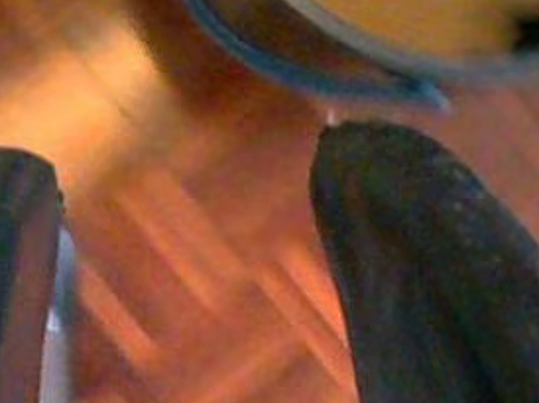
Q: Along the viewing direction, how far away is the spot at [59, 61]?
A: 25.1 inches, roughly.
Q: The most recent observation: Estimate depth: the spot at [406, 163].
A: I'd say 3.2 inches.
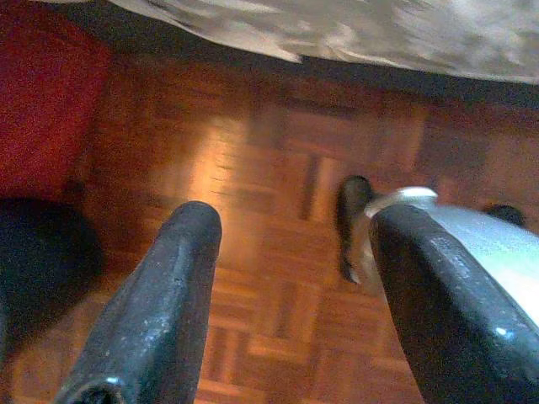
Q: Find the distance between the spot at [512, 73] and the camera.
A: I'd estimate 15.3 inches.
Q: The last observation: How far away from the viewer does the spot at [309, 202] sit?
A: Its depth is about 25.3 inches.
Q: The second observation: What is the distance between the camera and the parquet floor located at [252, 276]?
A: Approximately 26.7 inches.
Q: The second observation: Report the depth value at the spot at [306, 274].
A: 26.1 inches.
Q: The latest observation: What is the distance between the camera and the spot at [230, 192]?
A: It's roughly 25.8 inches from the lens.
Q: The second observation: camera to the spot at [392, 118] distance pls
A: 24.1 inches.
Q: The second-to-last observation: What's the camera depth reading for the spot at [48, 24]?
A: Depth: 24.9 inches.
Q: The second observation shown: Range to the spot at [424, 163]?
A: I'd estimate 24.5 inches.
